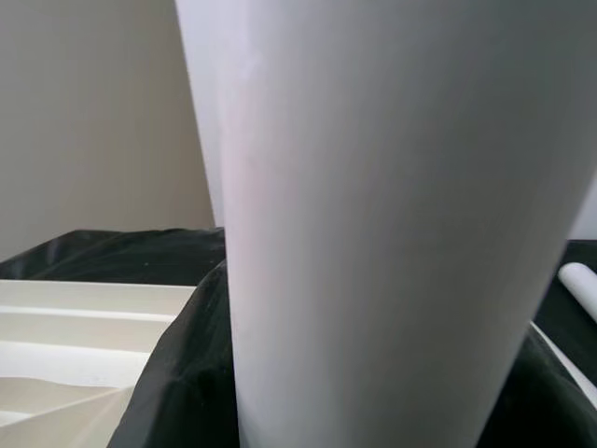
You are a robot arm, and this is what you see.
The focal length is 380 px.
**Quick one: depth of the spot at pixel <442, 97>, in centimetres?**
4.1 centimetres

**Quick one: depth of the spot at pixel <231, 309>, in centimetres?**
6.2 centimetres

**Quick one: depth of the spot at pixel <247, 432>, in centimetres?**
6.1 centimetres

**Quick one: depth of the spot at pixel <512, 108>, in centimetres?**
4.3 centimetres

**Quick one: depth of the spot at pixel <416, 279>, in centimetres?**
5.0 centimetres

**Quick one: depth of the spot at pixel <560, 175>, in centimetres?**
4.9 centimetres

